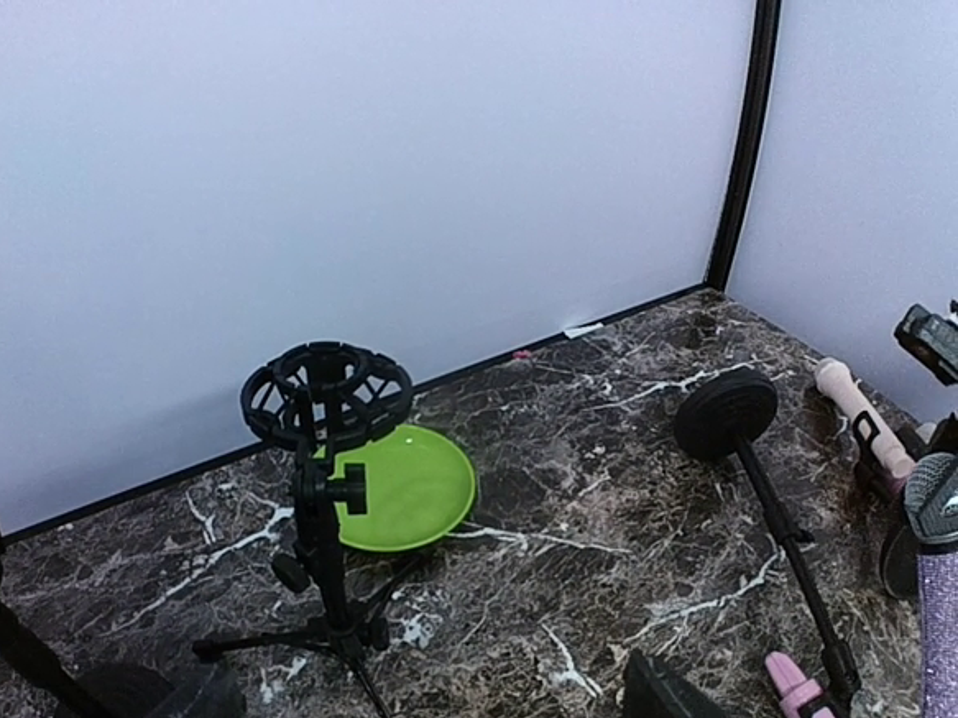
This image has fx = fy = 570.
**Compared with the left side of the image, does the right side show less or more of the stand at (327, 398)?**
less

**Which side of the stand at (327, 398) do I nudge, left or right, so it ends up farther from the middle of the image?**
right

